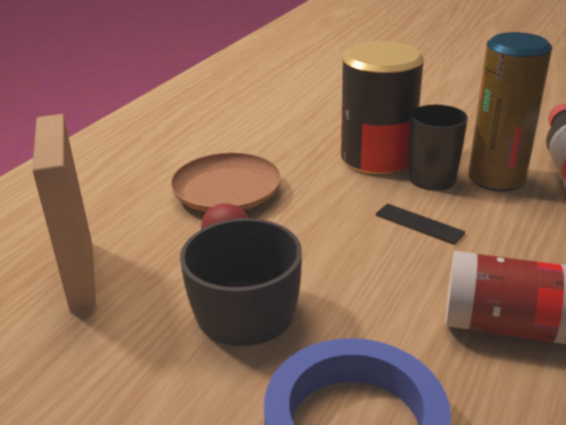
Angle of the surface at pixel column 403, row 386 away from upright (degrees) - 0°
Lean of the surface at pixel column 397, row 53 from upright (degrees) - 90°
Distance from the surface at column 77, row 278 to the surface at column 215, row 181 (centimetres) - 19.7 cm
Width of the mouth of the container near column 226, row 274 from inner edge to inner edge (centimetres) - 7.7 cm
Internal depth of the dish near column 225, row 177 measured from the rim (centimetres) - 1.2 cm
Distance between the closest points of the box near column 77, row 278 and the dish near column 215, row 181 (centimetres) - 8.2 cm
